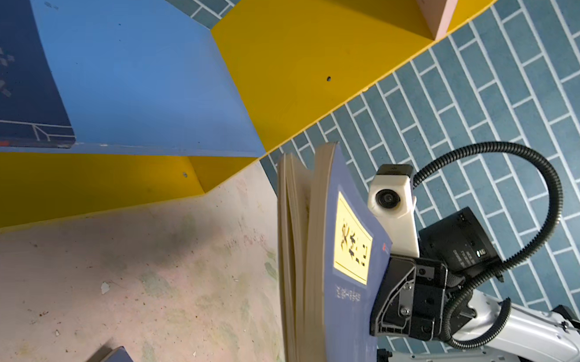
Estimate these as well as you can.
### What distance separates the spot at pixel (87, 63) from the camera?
Around 22.8 centimetres.

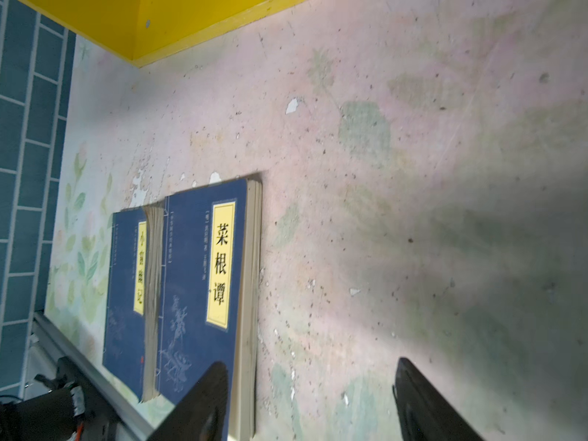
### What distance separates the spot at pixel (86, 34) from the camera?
Around 30.9 centimetres.

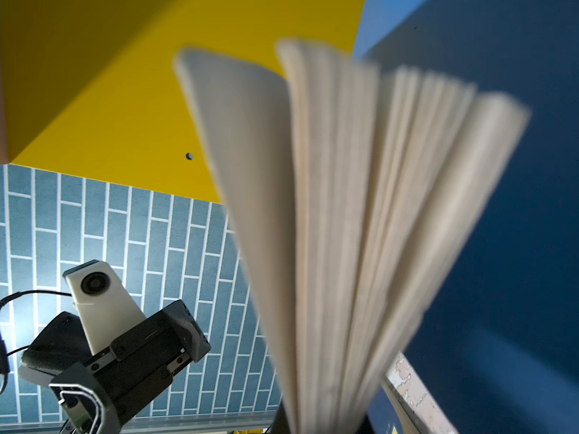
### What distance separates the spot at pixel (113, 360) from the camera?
Around 23.9 centimetres.

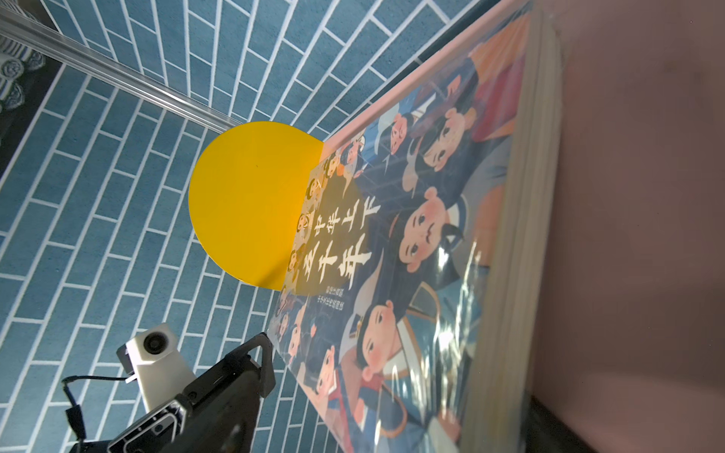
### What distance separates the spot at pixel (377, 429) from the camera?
Around 9.2 centimetres.

